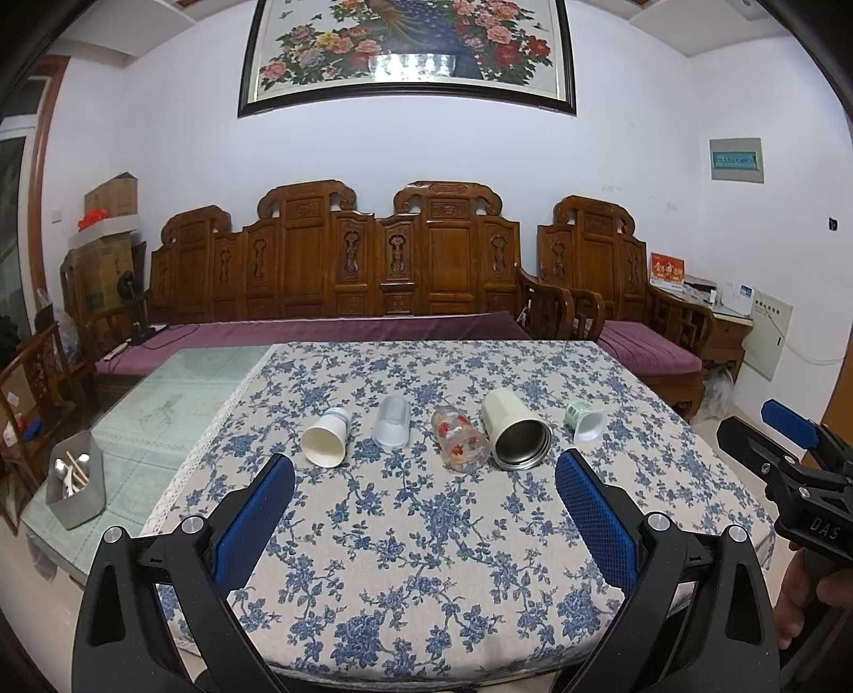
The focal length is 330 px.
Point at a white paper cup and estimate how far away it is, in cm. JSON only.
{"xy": [327, 438], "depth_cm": 45.3}
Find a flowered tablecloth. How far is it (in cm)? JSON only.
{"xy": [427, 533], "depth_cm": 36.5}
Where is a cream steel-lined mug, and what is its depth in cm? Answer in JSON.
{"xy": [515, 436], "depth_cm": 47.1}
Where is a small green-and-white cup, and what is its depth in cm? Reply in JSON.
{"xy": [585, 421], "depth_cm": 51.0}
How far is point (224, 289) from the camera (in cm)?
148.2
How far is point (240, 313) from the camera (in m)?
1.511
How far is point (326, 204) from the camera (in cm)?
141.7
